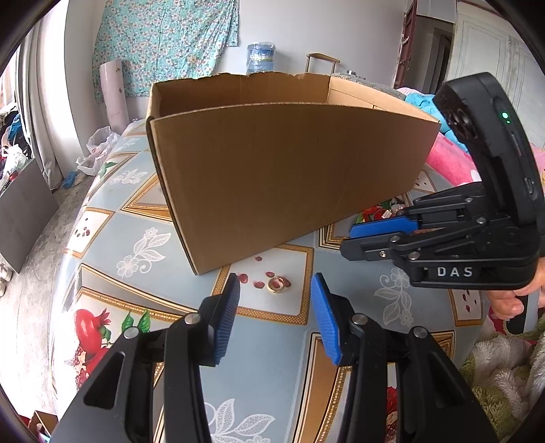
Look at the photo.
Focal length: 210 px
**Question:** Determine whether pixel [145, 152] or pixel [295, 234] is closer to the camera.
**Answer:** Pixel [295, 234]

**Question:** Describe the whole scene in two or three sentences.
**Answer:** A large open cardboard box sits on a table covered with a grey-blue cloth printed with fruit and leaves, and a small ring-like item lies in front of it. On the right, a hand holds a second black gripper with blue tips. The room behind has pale walls, a patterned teal curtain and a large water bottle.

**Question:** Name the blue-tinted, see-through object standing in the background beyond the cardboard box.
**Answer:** It is a large plastic water bottle.

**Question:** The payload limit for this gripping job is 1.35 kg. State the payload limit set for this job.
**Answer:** 1.35 kg

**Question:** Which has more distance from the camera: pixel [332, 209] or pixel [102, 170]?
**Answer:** Pixel [102, 170]

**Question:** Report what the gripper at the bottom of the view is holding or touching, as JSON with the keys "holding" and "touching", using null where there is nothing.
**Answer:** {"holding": null, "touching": null}

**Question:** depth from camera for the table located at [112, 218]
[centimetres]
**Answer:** 17.5 centimeters

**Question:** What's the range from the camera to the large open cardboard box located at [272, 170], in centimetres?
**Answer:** 10.9 centimeters

